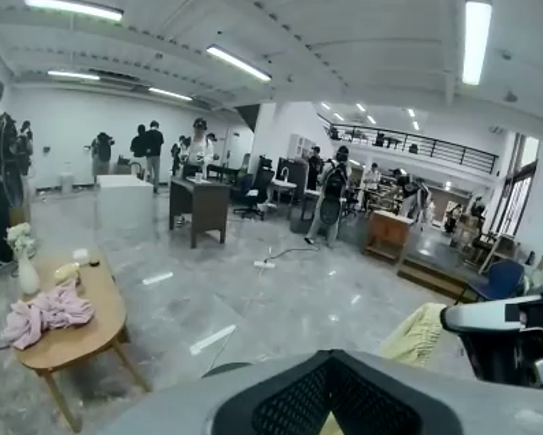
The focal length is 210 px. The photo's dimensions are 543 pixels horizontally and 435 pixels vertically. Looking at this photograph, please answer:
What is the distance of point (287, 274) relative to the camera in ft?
7.183

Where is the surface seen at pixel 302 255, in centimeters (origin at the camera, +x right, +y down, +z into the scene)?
(41.2, 50.6, 275.2)

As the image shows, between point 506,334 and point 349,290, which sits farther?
point 349,290

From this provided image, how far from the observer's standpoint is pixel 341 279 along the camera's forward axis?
7.145 feet

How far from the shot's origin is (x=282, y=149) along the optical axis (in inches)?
207.84

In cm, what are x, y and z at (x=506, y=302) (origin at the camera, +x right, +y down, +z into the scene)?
(20.9, 7.3, 9.9)

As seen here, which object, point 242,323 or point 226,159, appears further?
point 226,159

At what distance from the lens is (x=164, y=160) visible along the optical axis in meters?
5.568

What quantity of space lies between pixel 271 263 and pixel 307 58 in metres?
3.100

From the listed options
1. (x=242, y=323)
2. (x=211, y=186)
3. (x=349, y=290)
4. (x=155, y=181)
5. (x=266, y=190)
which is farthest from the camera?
(x=155, y=181)

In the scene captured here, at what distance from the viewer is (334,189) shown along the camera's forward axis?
9.763 ft

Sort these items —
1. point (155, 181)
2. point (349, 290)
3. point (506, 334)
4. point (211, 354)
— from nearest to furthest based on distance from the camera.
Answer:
point (506, 334) → point (211, 354) → point (349, 290) → point (155, 181)

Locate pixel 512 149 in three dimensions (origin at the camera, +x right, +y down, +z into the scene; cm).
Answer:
(477.8, -173.1, 243.9)

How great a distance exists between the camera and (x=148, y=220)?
10.170 feet

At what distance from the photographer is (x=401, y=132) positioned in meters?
4.119

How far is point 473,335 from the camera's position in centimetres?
11.8

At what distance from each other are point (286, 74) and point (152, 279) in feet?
12.745

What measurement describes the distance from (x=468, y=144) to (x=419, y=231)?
2437 millimetres

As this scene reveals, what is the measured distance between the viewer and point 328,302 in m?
1.725

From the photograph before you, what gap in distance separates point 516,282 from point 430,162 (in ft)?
11.704

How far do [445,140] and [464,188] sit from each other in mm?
1244

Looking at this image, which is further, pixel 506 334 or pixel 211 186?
pixel 211 186

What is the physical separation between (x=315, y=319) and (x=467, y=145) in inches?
200.37
